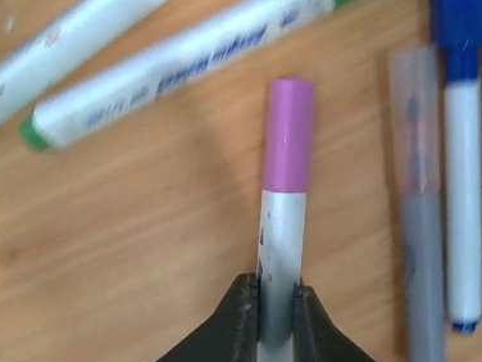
Give me the range from the camera to the green-capped marker at [181, 53]. Use inches. No need to be exact. Answer: approx. 5 inches
Give me the range from the camera to the lilac-capped marker at [68, 39]. Use inches. No need to be exact. Answer: approx. 5 inches
Give me the range from the camera to the pink-purple cap. Use inches. No need to be exact. Answer: approx. 5 inches
Give me the range from the camera to the wooden table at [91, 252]. Use inches. No need to be exact. Answer: approx. 6 inches
Give me the range from the camera to the white marker barrel. Use inches. No need to be exact. Answer: approx. 5 inches
